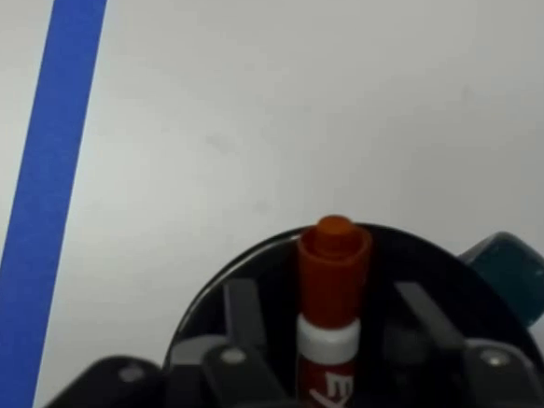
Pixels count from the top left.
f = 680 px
1. Say whether the surface at (x=434, y=225) is located less than 49 cm from the camera that shot this.
(A) No (B) Yes
(B) Yes
2. Estimate the camera's range to the surface at (x=251, y=219).
(A) 28 cm (B) 20 cm
(A) 28 cm
3. For this image, is the camera closer to the surface at (x=315, y=359) or not, when compared with the surface at (x=448, y=169)?
(A) Yes (B) No
(A) Yes
4. The surface at (x=504, y=353) vs the surface at (x=453, y=17), which is nearer the lens?
(A) the surface at (x=453, y=17) (B) the surface at (x=504, y=353)
(B) the surface at (x=504, y=353)
